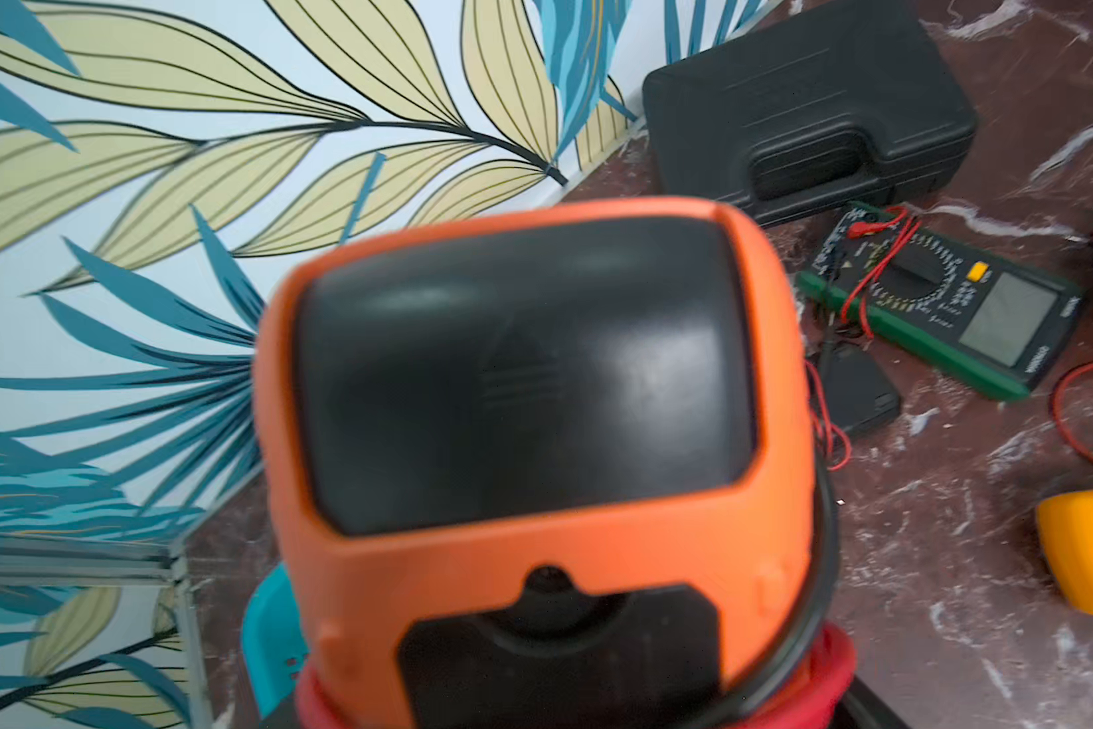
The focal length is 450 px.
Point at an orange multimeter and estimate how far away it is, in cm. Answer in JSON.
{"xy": [575, 529], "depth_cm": 5.4}
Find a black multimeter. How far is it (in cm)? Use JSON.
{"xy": [973, 311], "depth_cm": 31.7}
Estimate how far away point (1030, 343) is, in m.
0.303
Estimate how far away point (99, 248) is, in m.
0.341
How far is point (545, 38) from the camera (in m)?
0.430
